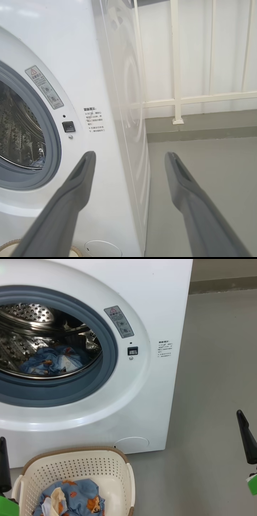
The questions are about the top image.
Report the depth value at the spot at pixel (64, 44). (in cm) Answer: about 24.0 centimetres
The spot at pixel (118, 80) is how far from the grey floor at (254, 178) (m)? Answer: about 0.682 metres
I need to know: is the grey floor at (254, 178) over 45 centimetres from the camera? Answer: yes
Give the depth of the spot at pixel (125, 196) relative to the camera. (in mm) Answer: about 347 millimetres
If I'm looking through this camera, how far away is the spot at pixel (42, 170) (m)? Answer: about 0.374 metres
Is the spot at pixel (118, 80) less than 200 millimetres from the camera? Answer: no
